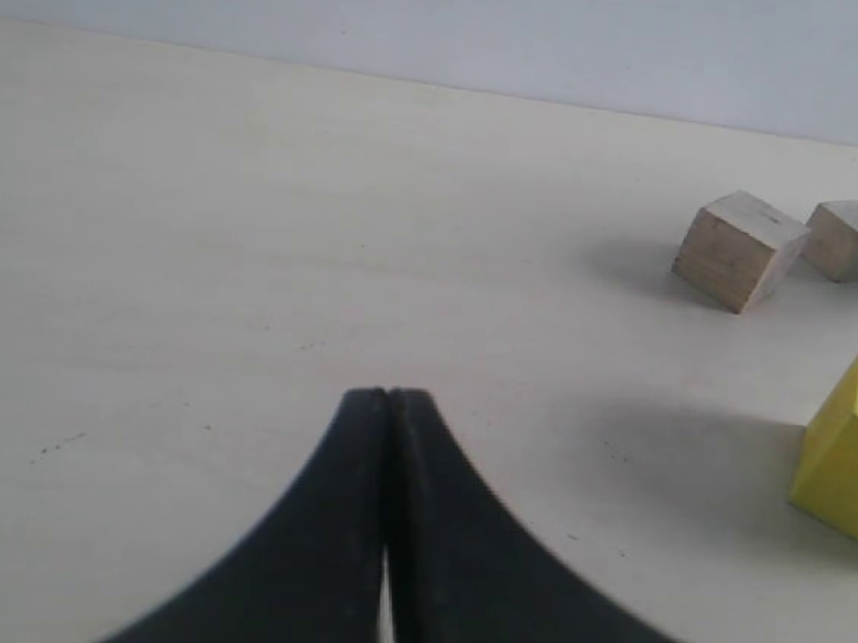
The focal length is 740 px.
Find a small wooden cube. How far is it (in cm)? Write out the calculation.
Position in the image: (740, 248)
Opposite edges: (708, 293), (767, 205)
Size in the image = sqrt((767 - 708)^2 + (293 - 205)^2) = 106 px
Real size ≈ 6.5 cm
Depth = focal length * real size / size in the image = 740 * 6.5 / 106 = 45.4 cm
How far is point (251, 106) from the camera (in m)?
0.58
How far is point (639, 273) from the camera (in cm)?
47.6
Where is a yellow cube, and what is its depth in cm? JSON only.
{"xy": [834, 475], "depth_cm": 32.6}
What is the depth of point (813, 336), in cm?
44.9
